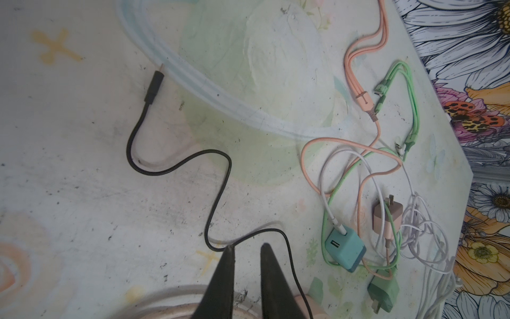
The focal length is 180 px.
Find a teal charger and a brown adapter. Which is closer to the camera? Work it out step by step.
Teal charger: at (346, 248), depth ≈ 22.9 cm
Brown adapter: at (395, 207), depth ≈ 28.8 cm
Compare the depths: 22.9 < 28.8
Answer: teal charger
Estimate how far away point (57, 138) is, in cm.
11.5
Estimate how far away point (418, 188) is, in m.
0.388
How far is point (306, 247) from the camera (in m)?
0.232
